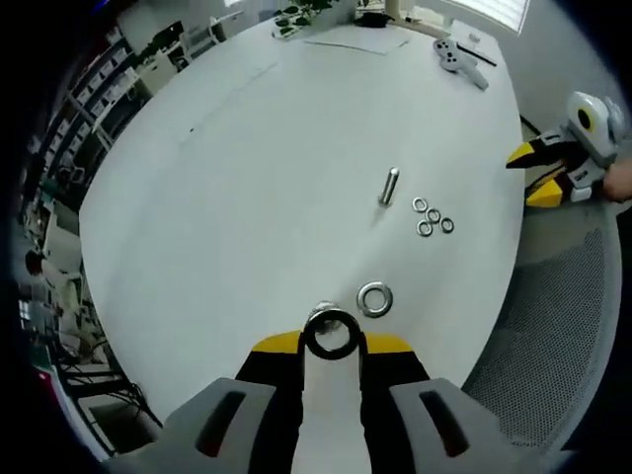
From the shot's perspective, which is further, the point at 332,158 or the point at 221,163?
the point at 221,163

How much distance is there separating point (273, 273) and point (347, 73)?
0.39 meters

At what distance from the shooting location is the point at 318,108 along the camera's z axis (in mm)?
287

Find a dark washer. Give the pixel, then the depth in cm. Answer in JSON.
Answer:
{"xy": [331, 334], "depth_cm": 19.6}

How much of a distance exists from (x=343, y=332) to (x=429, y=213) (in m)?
0.16

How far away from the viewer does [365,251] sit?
0.22m

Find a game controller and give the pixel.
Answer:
(459, 53)

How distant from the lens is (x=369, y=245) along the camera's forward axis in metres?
0.22

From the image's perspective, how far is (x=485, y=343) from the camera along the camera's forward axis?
0.560 ft

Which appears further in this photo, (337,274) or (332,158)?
(332,158)

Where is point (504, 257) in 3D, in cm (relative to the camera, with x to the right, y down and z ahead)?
(22.4, 2.2, 19.5)

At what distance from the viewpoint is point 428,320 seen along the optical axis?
0.19 metres

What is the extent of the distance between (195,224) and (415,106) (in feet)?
1.28

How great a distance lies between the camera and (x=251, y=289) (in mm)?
217

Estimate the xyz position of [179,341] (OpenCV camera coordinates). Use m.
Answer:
(-0.202, 0.137, 0.205)

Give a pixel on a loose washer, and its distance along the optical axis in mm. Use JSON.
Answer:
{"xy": [375, 298], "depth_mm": 202}

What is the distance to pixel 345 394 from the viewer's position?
0.18 metres

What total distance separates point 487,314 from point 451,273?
0.241 feet

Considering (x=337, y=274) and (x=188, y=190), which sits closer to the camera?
(x=337, y=274)

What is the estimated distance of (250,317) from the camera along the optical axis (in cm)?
20.8

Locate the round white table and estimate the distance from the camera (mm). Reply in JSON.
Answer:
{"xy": [248, 178], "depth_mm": 259}
